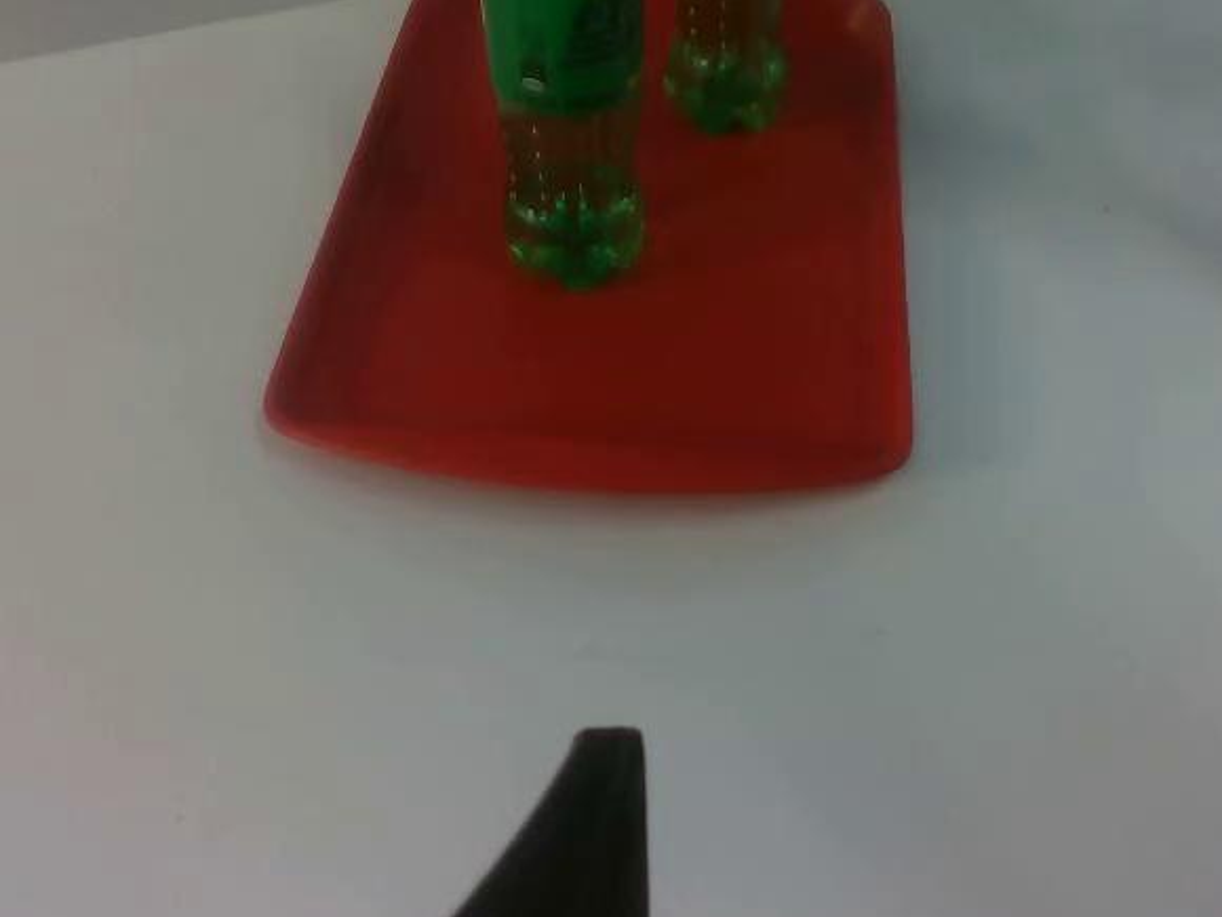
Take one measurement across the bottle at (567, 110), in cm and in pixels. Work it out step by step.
Physical size ≈ 5.4 cm
Endpoints: (498, 110), (637, 110)
Size in pixels = 637 − 498 = 139 px
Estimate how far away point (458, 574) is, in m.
0.472
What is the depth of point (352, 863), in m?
0.402
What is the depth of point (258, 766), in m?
0.422
